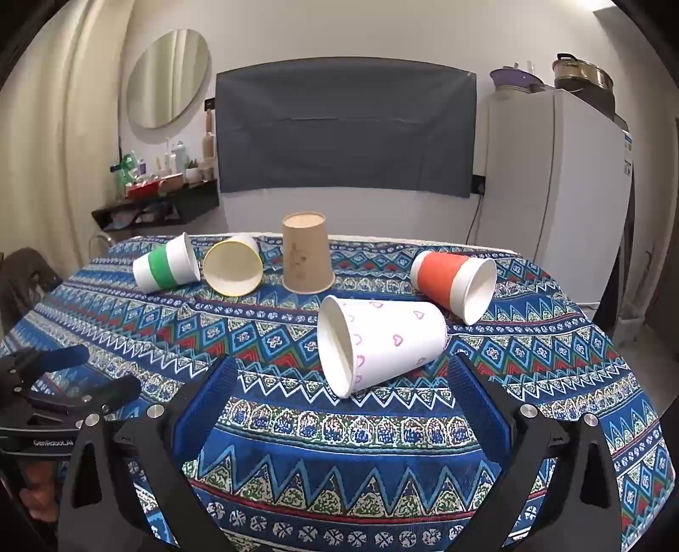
Prompt: I'm trying to figure out how much farther back the point at (x=437, y=264) is than the point at (x=173, y=364). Any idea?
Response: About 8 centimetres

Prompt: distance from the point at (x=173, y=364) to the point at (x=437, y=264)?
Response: About 30 centimetres

Prompt: please estimate depth for the point at (x=381, y=309)
Response: About 19 centimetres

Prompt: Which one is closer up, the point at (x=356, y=374) or the point at (x=121, y=323)?
Response: The point at (x=356, y=374)

Prompt: Please give distance of the point at (x=381, y=309) from the point at (x=121, y=323).
Response: About 32 centimetres

Prompt: Which is nearest the camera out of the point at (x=152, y=315) and the point at (x=498, y=141)?
Response: The point at (x=152, y=315)

Prompt: Between the point at (x=152, y=315) and the point at (x=498, y=141), what's the distance?
Response: About 125 centimetres

